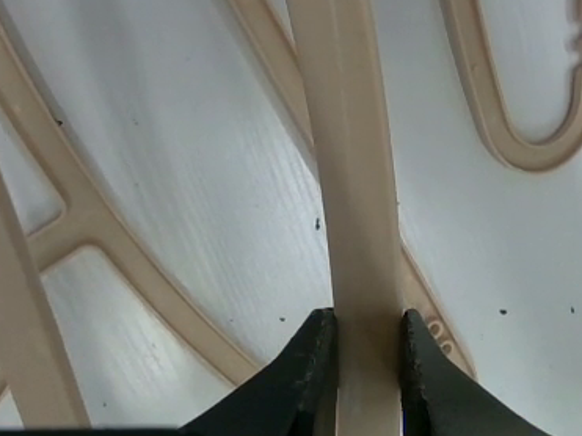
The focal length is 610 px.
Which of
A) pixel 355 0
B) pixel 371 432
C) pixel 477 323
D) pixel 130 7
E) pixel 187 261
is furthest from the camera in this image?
pixel 477 323

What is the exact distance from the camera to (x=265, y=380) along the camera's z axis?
99 mm

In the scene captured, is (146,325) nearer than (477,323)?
Yes

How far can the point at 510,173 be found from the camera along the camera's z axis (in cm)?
31.2

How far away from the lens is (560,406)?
13.66 inches

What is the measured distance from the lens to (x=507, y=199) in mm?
314

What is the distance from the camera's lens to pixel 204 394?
0.919 ft

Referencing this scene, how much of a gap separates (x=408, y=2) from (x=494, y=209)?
112mm

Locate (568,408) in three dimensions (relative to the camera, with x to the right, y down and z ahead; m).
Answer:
(0.168, 0.115, 0.349)

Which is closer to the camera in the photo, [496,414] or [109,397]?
[496,414]

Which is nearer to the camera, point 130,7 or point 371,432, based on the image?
point 371,432

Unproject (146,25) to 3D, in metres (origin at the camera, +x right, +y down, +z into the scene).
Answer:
(-0.056, -0.075, 0.251)

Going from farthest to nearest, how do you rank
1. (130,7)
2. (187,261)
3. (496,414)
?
(187,261) > (130,7) > (496,414)

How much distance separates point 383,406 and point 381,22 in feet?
0.612

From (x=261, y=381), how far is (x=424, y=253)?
0.714 feet

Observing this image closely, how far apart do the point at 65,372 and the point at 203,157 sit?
0.346 ft

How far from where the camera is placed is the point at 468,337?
31.9cm

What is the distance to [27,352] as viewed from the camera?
25.4 cm

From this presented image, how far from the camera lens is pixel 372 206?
0.460 ft

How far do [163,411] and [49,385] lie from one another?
4.9 cm

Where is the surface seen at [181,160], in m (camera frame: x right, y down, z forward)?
(-0.045, -0.023, 0.263)

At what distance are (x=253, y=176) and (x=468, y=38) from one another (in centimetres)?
12.5

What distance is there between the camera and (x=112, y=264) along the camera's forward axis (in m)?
0.260
